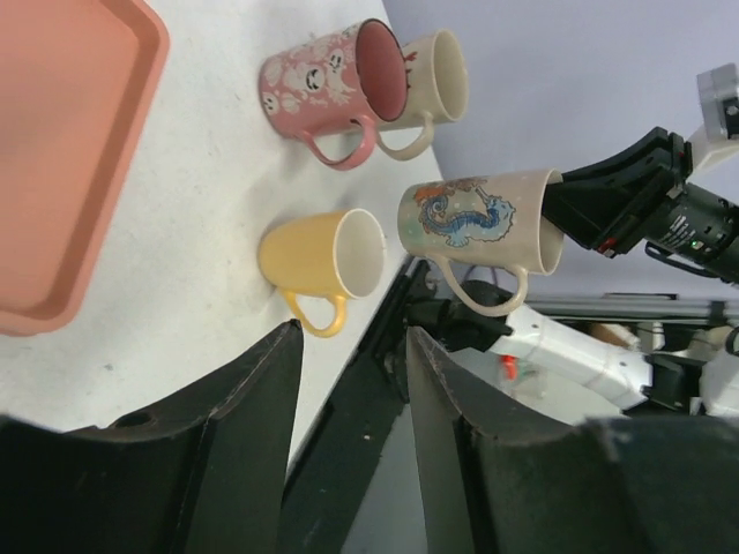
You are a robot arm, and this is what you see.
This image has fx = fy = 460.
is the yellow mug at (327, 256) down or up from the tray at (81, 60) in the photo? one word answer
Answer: Down
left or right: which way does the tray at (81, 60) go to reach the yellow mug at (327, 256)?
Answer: Right
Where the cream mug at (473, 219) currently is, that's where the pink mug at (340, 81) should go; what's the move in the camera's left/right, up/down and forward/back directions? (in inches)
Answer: Right 4.5 in; down 4.5 in; forward 0.5 in
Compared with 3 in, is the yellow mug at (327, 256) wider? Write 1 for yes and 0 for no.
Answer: 1
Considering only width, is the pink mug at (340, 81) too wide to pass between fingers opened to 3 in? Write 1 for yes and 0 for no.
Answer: 1
